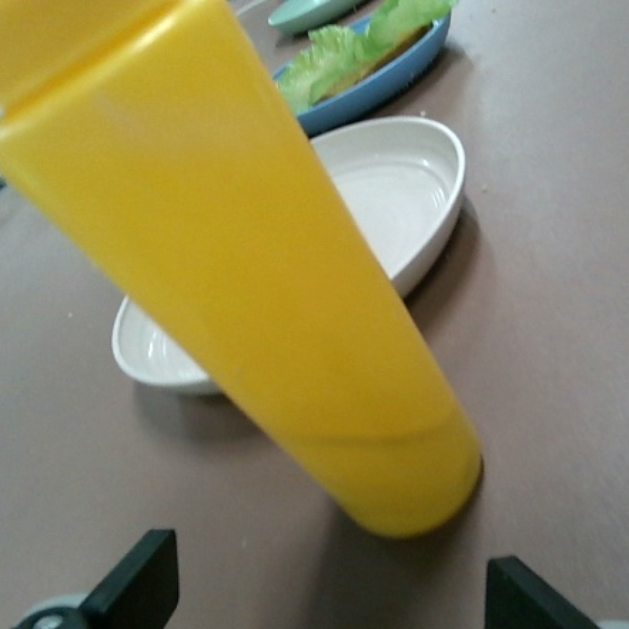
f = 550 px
Question: How far should the hand move laterally to line up with the plate located at column 397, row 167?
a) right by 0.022 meters
b) left by 0.022 meters
Answer: a)

Question: Can you tell me the distance from the gripper's fingers to the yellow squeeze bottle located at column 146, row 129?
a) 0.190 meters
b) 0.057 meters
c) 0.085 meters
d) 0.127 meters
Answer: d)

Question: Does the TCP fall short of the plate located at column 397, row 167 after 0.1 meters along its heading?
a) No
b) Yes
Answer: b)

